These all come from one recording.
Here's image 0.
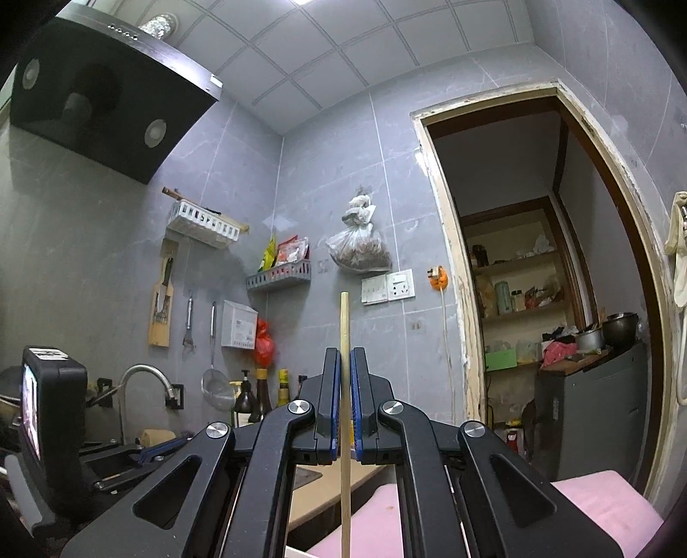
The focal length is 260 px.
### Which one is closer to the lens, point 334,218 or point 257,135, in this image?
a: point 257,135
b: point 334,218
b

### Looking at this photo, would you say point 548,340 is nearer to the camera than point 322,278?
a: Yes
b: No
b

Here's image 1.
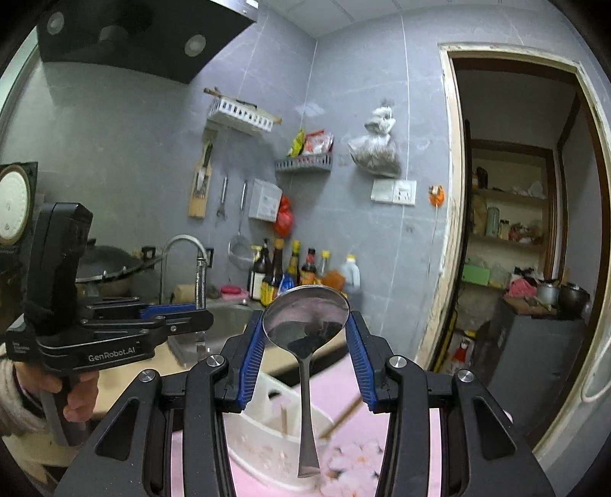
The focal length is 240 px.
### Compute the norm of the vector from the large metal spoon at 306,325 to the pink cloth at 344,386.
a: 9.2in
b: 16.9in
b

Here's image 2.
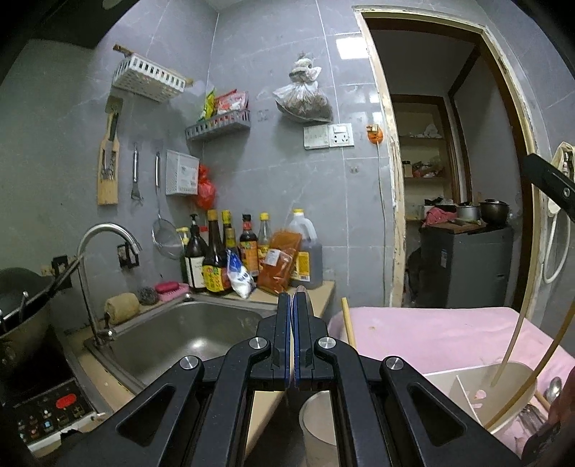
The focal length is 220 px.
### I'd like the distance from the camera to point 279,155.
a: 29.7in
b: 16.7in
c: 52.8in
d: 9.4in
a

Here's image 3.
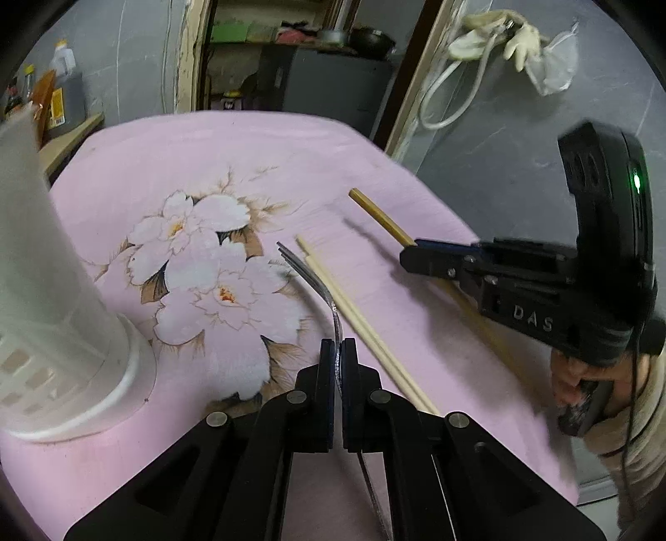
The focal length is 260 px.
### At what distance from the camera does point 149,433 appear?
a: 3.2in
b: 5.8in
a

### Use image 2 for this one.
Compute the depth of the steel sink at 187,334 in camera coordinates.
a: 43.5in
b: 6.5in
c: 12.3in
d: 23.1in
d

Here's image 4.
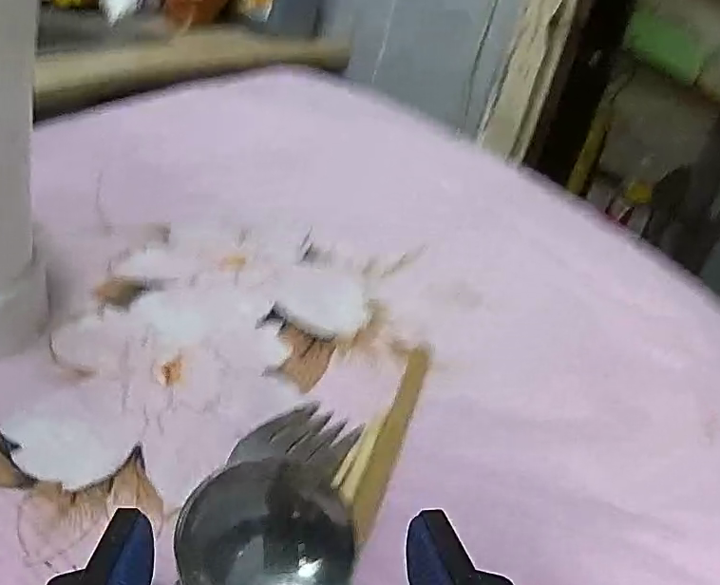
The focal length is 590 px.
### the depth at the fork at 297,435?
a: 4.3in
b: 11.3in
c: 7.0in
c

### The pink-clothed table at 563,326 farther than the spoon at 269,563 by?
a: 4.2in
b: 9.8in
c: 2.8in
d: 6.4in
d

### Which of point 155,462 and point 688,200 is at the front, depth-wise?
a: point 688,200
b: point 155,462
b

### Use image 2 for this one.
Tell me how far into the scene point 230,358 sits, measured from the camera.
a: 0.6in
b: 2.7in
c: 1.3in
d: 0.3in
b

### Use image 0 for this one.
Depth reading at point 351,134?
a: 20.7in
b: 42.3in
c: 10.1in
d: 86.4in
b

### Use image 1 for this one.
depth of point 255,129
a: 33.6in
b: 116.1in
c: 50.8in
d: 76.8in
a

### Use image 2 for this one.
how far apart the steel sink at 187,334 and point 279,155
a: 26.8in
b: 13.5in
a

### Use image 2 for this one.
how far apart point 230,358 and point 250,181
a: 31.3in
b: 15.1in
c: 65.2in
a

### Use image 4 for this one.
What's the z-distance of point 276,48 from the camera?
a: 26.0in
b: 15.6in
a

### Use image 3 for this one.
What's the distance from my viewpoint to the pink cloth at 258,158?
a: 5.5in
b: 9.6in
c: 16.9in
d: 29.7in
b

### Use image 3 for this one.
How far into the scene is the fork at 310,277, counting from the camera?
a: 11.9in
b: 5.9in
b

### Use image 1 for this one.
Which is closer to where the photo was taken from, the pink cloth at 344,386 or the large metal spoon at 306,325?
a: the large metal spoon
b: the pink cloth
a

